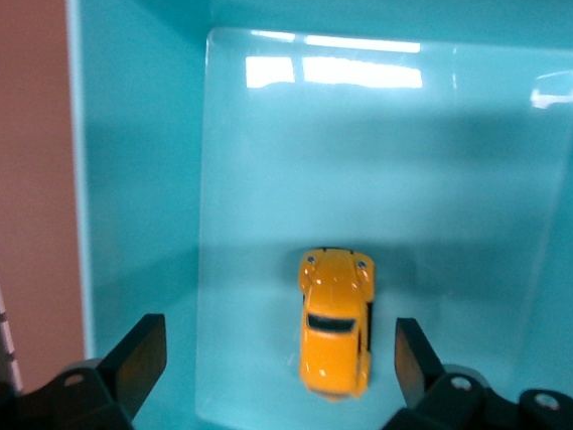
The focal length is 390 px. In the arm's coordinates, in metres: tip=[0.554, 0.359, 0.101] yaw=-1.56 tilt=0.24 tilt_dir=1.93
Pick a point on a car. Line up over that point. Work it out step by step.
Car: at (335, 276)
Going straight down, the gripper lands at: (319, 271)
Gap right in the image ≈ 0.010 m
Gap up in the image ≈ -0.003 m
Image right, in the arm's axes = (cos(yaw), sin(yaw)) = (cos(-1.56), sin(-1.56)) = (0.011, -1.000)
Image up, in the arm's axes = (-sin(yaw), cos(yaw)) = (1.000, 0.011)
Move = gap right × image right + gap up × image up = 0.010 × (0.011, -1.000) + (-0.003) × (1.000, 0.011) = (-0.003, -0.010) m
Goal = tip + move = (0.554, 0.359) + (-0.003, -0.010) = (0.551, 0.349) m
Distance to move = √((-0.003)² + (-0.010)²) = 0.010 m
Lined up to begin with (within 0.02 m)? 0.010 < 0.02, so yes
